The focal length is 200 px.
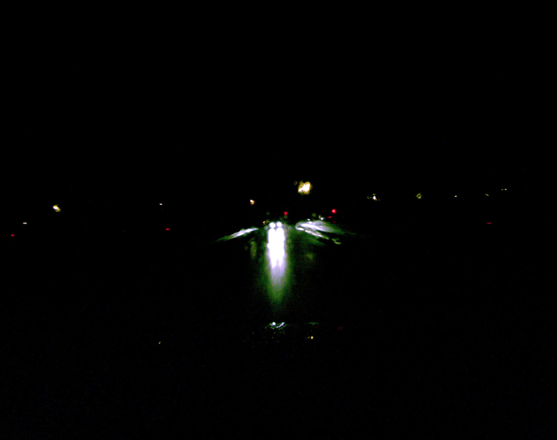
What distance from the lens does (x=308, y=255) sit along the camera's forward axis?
892 cm

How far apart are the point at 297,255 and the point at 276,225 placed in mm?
29055

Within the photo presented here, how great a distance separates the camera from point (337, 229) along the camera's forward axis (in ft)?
40.4

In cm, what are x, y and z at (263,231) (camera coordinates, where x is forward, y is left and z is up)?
(2984, 250, -145)

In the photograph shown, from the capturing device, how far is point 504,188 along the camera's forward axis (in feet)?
80.5

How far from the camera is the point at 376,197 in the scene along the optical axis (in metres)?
61.2

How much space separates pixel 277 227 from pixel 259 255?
28976 millimetres

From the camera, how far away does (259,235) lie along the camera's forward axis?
23416mm

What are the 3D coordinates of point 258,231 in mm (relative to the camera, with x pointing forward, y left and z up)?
(29704, 3155, -1418)

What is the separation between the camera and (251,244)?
46.6ft

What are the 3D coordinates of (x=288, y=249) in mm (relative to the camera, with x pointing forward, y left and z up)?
(11038, -502, -1530)

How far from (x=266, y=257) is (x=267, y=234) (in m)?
14.0

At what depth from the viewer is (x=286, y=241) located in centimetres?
1516

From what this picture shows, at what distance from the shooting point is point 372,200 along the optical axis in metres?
60.5

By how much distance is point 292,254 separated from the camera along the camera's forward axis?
936cm
